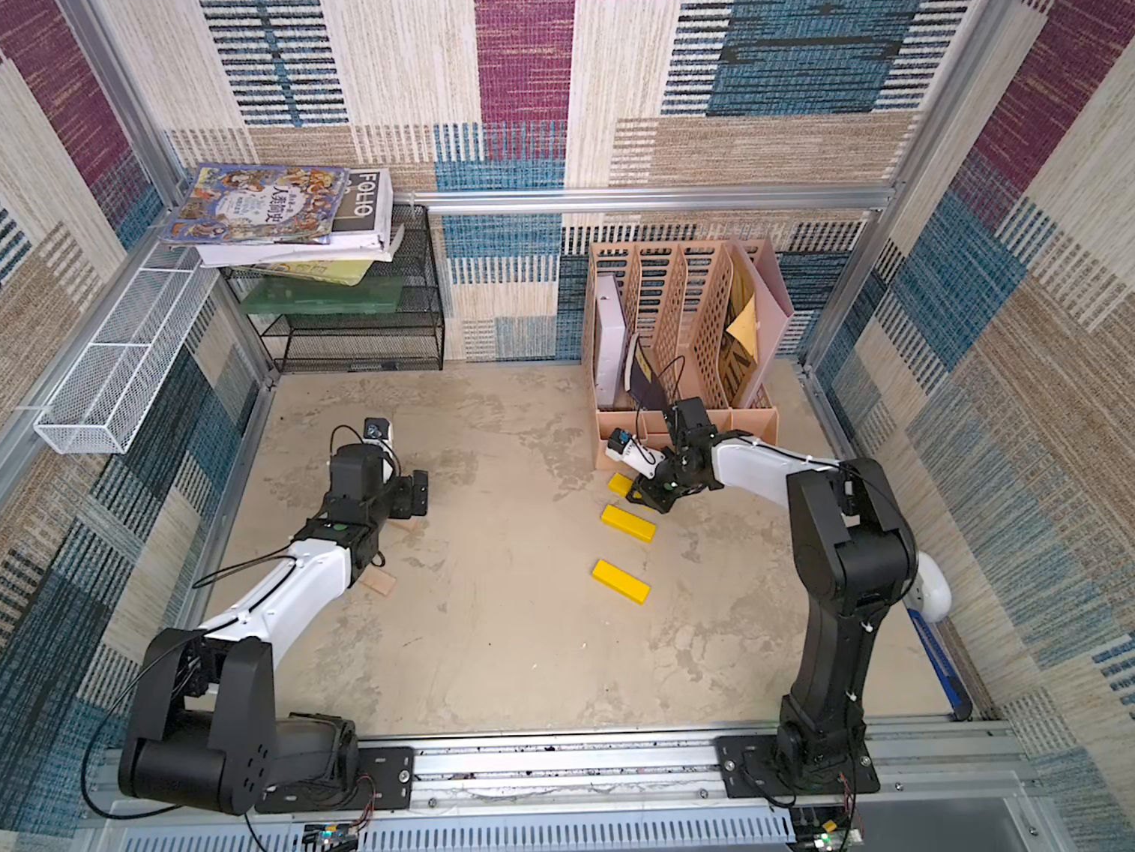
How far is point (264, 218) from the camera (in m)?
0.807
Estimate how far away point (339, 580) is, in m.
0.609
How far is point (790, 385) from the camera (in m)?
1.212
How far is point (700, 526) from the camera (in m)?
0.984
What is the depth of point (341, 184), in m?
0.868
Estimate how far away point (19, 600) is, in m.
0.649
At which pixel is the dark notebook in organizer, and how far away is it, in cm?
(648, 386), 109.9 cm
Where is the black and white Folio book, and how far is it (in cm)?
(363, 229), 82.1 cm
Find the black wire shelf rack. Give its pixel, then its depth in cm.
(411, 337), 121.2 cm
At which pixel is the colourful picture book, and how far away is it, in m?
(220, 205), 0.829 m
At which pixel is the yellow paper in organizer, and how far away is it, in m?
(744, 327), 0.923 m
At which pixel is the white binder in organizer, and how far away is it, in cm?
(611, 320), 100.7 cm
